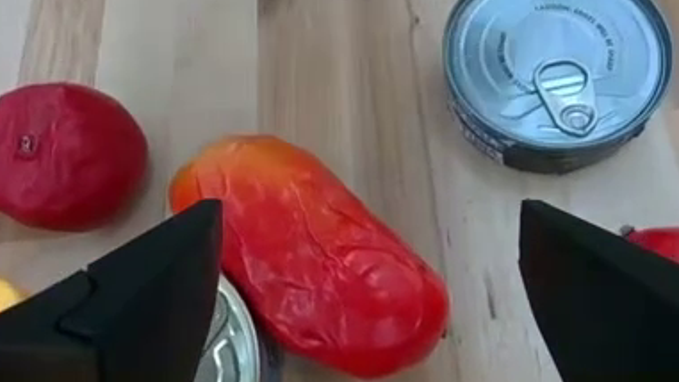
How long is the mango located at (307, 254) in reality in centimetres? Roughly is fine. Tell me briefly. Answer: It's about 11 centimetres long.
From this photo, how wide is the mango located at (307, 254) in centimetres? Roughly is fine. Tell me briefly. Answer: I'd say 5 centimetres.
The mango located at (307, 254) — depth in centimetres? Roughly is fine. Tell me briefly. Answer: The depth is 19 centimetres.
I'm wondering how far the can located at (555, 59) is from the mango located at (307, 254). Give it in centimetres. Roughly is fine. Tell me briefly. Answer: Estimated: 12 centimetres.
